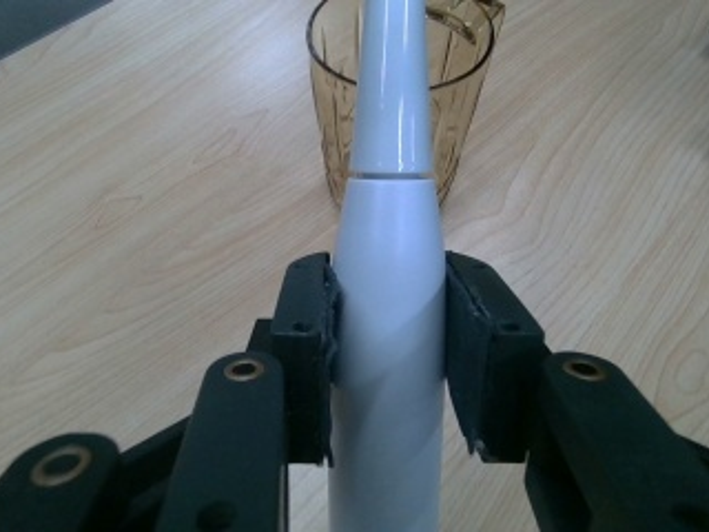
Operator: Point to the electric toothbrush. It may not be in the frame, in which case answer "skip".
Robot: (388, 275)
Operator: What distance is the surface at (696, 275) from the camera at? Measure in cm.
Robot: 25.4
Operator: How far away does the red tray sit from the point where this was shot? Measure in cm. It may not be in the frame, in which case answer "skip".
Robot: skip
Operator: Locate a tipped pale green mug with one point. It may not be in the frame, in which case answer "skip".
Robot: skip
